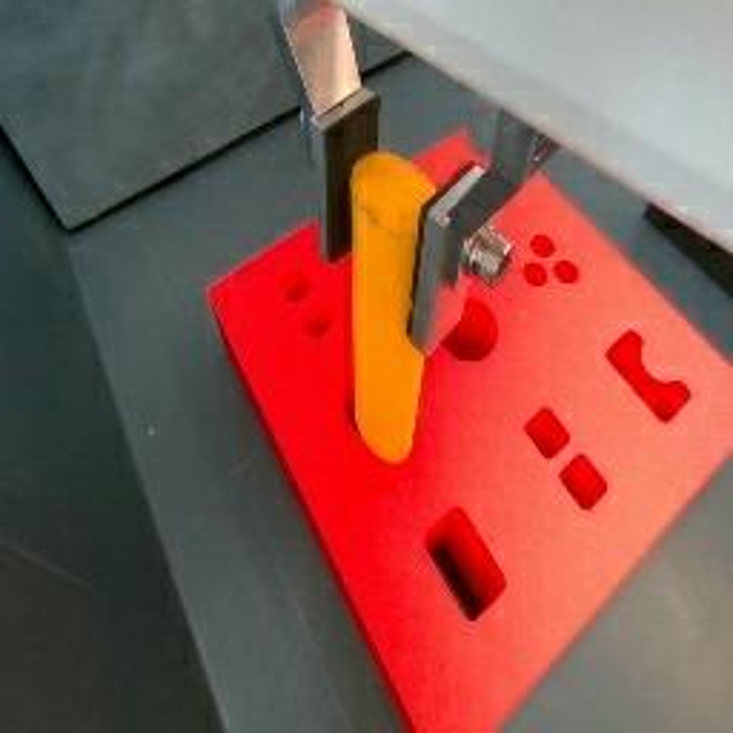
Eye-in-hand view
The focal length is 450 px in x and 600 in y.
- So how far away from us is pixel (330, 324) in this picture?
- ~27.5 cm.
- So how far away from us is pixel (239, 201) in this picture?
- ~37.8 cm.
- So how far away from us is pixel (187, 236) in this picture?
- ~36.2 cm.
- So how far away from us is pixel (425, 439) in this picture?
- ~23.3 cm.
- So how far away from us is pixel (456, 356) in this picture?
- ~29.8 cm.
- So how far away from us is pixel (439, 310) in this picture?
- ~12.7 cm.
